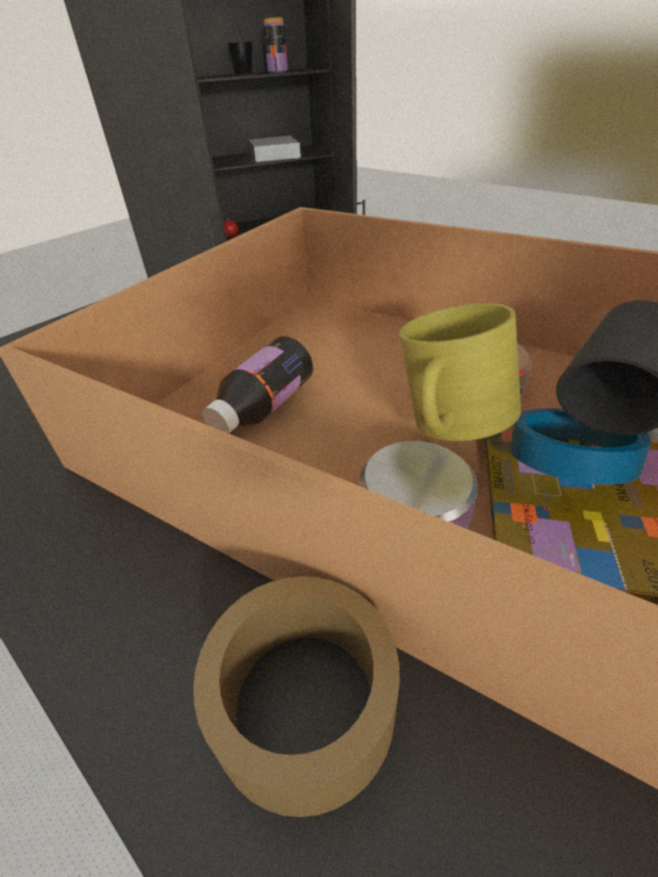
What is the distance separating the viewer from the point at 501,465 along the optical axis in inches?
14.94

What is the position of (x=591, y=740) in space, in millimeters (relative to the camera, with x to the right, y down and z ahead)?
(130, 150, 232)

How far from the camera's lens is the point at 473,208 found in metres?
4.033

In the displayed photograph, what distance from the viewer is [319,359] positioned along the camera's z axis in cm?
53.7

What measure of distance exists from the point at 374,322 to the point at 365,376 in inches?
4.96

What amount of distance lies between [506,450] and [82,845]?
1.134m

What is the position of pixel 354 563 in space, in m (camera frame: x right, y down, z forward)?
(0.014, 0.067, 0.253)

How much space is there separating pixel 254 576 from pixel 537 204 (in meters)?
4.664

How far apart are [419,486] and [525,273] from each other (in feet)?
0.986

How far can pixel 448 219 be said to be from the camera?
3827 mm

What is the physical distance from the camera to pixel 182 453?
285 mm

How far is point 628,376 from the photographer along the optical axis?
14.34 inches

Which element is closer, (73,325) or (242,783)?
(242,783)

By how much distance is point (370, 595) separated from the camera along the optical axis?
26.4 centimetres

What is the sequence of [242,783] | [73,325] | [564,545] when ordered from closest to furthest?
[242,783], [564,545], [73,325]

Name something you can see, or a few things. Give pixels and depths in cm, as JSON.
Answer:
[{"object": "cup", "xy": [616, 384], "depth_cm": 36.4}]

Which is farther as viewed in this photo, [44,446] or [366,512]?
[44,446]

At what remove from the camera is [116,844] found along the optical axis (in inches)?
35.93
